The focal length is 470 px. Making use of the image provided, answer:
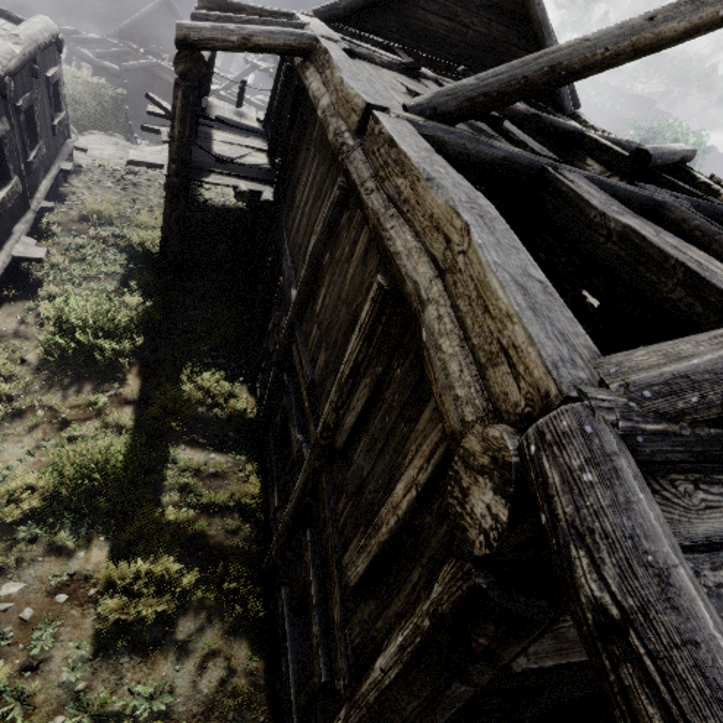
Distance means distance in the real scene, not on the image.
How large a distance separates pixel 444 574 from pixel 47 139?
14101mm

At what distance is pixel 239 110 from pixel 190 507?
44.0 feet

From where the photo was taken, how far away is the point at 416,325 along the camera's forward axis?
328 centimetres

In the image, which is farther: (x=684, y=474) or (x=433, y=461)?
(x=433, y=461)

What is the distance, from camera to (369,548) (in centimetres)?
343

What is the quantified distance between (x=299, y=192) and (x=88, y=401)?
16.5ft

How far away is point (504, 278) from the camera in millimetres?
2536

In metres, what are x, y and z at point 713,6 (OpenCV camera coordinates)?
(3.91, -3.93, 5.06)

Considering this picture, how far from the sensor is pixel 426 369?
3.04m

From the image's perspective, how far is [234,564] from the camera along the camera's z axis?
6.33 meters

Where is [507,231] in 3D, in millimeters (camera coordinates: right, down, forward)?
(979, -864, 3092)

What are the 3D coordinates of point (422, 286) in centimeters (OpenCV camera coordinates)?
(44, -53, 328)

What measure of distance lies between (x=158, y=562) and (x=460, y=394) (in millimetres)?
5300

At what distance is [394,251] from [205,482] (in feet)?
17.5

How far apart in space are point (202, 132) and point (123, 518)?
31.9 feet

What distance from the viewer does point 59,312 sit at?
8565 millimetres

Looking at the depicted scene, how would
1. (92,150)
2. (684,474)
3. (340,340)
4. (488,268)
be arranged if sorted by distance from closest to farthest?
(684,474), (488,268), (340,340), (92,150)

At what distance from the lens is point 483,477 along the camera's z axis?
220 centimetres

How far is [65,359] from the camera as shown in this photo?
850 cm

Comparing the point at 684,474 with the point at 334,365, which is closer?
the point at 684,474

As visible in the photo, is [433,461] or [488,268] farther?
[433,461]

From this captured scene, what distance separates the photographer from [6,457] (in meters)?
6.85

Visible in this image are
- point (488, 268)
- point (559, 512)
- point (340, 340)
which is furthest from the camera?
point (340, 340)
